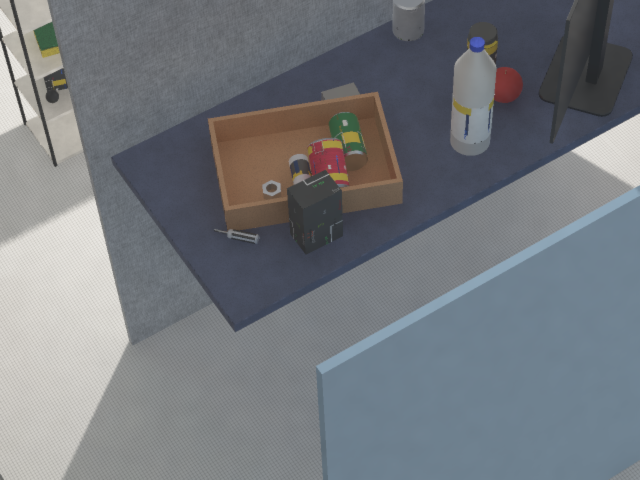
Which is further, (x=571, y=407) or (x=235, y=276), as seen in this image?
(x=571, y=407)

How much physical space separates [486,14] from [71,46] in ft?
3.252

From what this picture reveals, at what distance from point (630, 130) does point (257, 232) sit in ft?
5.796

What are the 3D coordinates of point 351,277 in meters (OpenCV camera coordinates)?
(0.089, 0.106, 4.345)

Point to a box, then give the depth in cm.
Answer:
(315, 211), 313.1 cm

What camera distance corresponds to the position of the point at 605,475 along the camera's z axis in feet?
12.812

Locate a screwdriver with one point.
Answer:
[240, 235]

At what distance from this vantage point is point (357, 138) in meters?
3.330

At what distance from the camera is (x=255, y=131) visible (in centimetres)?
340.9

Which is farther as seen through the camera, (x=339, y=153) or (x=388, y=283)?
(x=388, y=283)

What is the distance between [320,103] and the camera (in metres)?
3.379

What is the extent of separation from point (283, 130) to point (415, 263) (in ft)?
3.457

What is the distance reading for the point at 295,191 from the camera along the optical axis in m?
3.128

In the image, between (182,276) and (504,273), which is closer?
(504,273)

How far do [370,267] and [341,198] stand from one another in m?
1.230

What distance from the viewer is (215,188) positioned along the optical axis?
131.55 inches

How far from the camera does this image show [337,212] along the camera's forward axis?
10.424 feet

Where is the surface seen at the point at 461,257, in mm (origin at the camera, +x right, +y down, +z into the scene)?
(403, 50, 4375)

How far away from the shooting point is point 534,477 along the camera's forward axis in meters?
3.629
